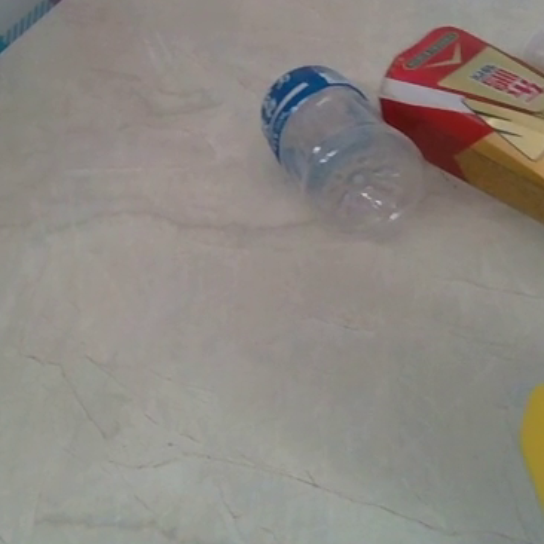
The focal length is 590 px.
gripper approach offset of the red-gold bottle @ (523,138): 0.197 meters
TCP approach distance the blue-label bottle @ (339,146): 0.202 meters
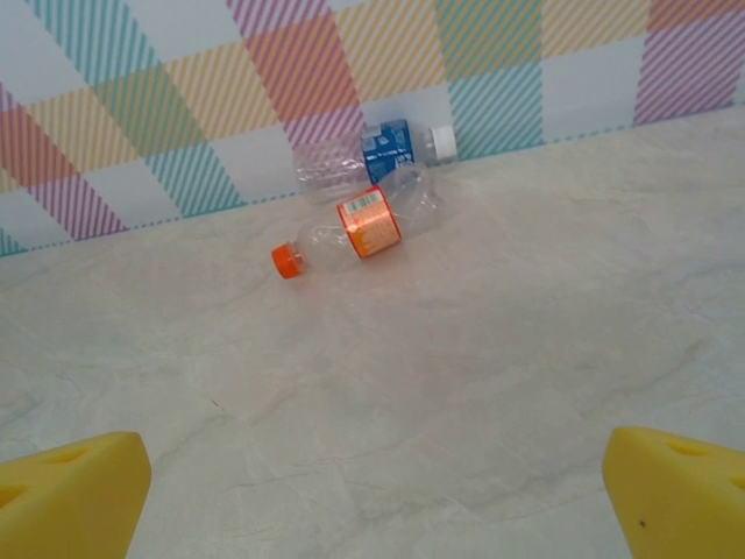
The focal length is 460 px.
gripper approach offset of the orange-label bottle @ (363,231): 0.293 meters
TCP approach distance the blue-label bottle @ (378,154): 0.377 meters
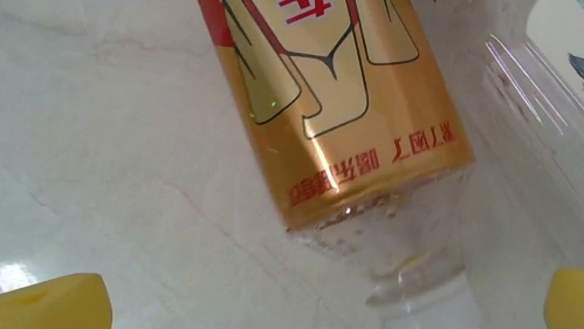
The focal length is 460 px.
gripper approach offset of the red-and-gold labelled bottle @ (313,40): 0.059 meters
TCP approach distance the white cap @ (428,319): 0.022 meters
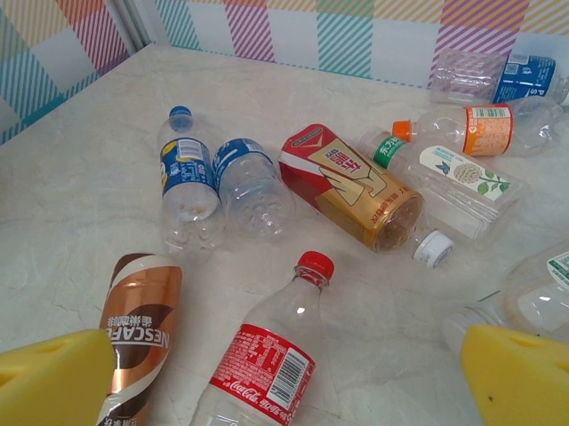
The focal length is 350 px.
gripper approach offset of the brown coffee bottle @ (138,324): 0.130 meters
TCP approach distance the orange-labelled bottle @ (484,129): 0.280 meters
